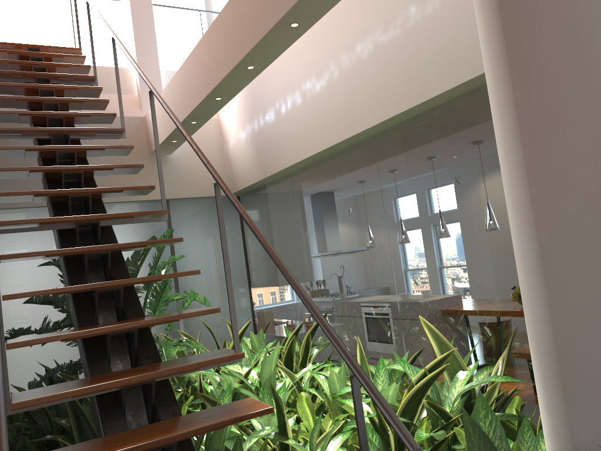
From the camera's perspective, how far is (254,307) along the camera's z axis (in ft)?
17.8

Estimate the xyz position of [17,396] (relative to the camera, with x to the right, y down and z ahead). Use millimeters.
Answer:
(-913, 551, 1681)

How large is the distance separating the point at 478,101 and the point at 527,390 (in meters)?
1.49

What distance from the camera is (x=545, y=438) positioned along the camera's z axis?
145cm

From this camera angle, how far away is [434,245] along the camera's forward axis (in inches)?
121

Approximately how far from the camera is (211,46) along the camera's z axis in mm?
3432

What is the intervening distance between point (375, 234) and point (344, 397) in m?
1.18

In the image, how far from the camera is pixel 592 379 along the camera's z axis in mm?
1304

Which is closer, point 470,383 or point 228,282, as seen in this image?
point 228,282

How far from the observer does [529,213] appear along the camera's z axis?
140 cm

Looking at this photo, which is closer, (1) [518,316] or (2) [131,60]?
(1) [518,316]

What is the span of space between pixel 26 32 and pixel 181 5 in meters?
1.96

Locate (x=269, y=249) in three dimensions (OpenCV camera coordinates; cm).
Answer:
(-10, 8, 170)

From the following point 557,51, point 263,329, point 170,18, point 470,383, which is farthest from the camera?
point 170,18

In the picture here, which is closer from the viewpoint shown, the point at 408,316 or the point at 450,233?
the point at 450,233

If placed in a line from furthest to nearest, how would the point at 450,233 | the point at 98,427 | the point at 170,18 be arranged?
the point at 170,18 → the point at 450,233 → the point at 98,427

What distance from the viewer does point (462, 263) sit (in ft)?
9.51

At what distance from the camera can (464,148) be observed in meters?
2.82

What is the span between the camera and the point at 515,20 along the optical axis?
139 cm

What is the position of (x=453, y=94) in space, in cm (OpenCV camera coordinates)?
(82, -70, 278)

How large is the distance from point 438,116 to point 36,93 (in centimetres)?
290

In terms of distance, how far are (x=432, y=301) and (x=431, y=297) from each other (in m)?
0.02

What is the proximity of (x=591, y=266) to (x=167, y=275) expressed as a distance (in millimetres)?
1608
